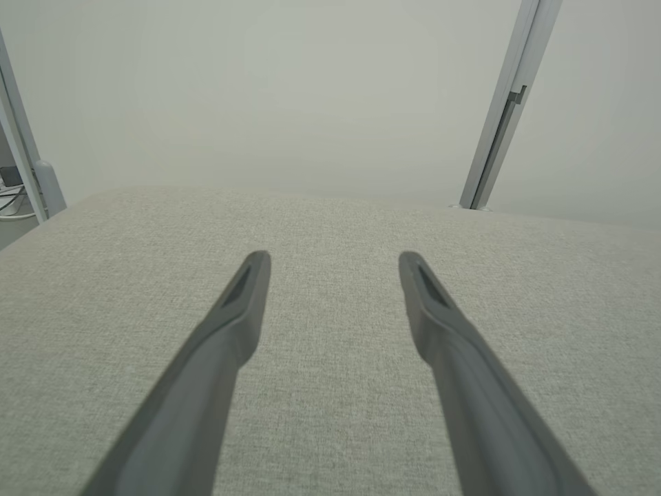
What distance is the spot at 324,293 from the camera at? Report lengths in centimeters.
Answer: Estimated at 28.6 cm.
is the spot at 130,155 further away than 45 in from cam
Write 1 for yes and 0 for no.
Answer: 0
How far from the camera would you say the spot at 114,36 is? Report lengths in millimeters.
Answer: 639 mm.
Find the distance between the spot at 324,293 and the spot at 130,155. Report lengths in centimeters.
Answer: It comes to 71.8 cm.
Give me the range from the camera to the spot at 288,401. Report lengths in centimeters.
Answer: The camera is 20.6 cm from the spot at 288,401.
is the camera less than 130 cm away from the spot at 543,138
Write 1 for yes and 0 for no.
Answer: 1
